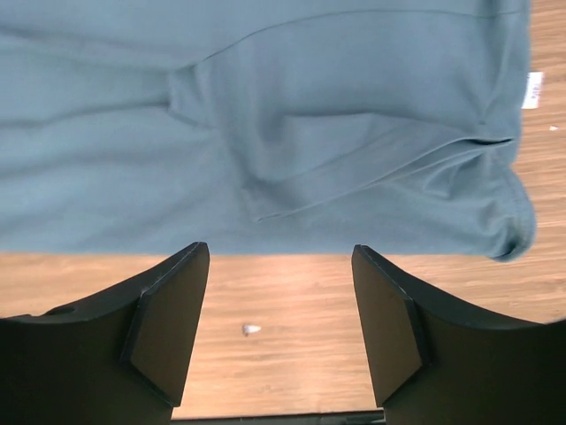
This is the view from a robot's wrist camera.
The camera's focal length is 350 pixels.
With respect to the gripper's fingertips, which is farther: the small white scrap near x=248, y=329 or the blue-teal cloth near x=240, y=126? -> The small white scrap.
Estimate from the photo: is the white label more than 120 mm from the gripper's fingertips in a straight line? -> Yes.
